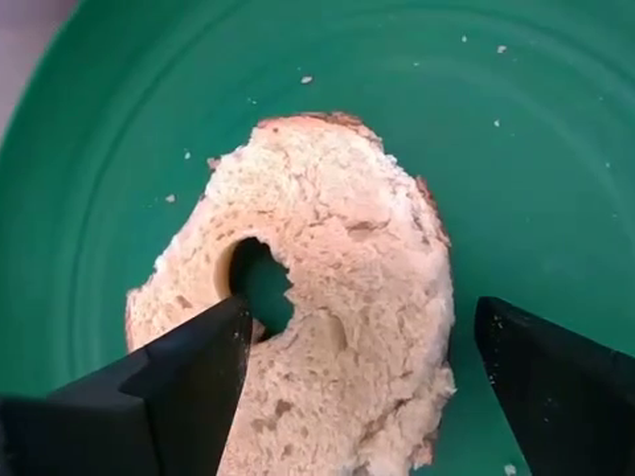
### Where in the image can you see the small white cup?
I can't find the small white cup in this picture.

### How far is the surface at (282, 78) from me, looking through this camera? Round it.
14 centimetres.

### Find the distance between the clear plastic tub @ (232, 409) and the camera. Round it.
There isn't a clear plastic tub in this view.

